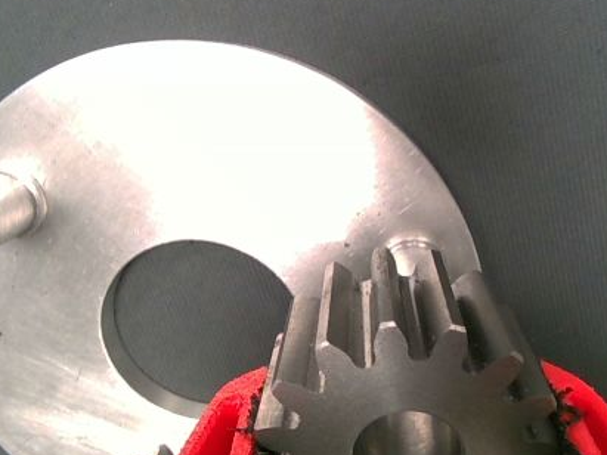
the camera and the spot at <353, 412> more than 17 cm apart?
nope

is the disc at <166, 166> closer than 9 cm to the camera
nope

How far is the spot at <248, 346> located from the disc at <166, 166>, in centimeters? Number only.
4.8

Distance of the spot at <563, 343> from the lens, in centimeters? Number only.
13.1

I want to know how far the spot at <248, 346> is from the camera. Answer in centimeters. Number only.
14.0

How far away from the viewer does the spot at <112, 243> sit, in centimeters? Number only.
12.9

